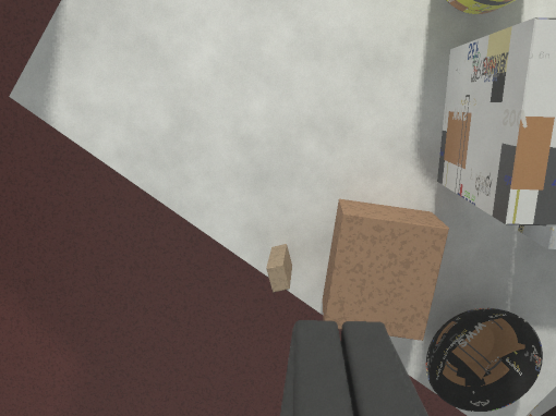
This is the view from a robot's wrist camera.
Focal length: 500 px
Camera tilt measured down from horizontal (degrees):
78 deg
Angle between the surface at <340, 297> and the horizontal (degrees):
0 deg
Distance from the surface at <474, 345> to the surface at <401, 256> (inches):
6.0 inches
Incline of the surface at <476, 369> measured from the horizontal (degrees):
44 deg
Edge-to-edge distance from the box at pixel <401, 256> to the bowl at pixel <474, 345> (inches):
0.6 inches
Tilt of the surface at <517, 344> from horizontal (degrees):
50 deg
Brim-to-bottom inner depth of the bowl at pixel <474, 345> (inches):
1.5 inches
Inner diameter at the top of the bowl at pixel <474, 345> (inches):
4.0 inches
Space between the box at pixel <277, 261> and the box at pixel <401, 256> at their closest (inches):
1.3 inches
